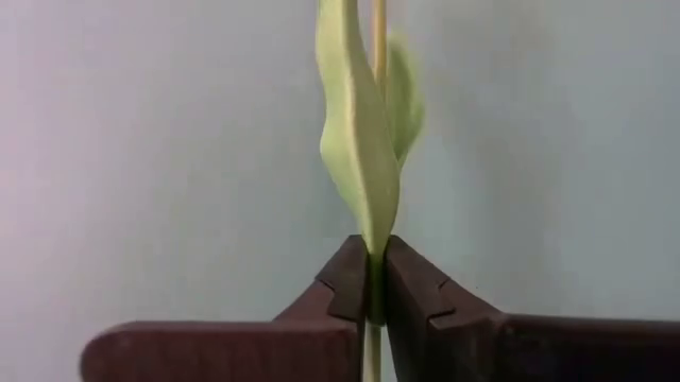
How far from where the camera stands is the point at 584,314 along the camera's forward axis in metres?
0.14

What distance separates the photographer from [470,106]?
0.525 ft

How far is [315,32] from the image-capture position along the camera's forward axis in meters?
0.16

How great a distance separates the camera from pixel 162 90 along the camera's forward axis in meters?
0.15

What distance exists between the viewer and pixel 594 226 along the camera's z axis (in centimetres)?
14.9

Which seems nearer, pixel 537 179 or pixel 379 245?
pixel 379 245

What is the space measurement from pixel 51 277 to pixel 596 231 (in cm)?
22.6

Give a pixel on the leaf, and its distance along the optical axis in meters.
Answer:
(359, 149), 0.097 meters

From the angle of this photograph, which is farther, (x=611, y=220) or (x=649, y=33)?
(x=649, y=33)

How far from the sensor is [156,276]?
135 mm

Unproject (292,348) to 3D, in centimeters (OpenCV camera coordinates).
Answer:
(-0.5, 1.5, 3.4)

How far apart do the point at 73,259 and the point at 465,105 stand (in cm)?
17.9

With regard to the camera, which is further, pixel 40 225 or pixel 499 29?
pixel 499 29

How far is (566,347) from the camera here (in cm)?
3.5

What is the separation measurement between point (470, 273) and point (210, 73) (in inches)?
5.69

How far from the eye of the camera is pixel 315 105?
6.15 inches

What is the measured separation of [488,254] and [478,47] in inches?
3.98

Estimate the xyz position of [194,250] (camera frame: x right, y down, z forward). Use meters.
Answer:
(-0.059, 0.023, 0.138)
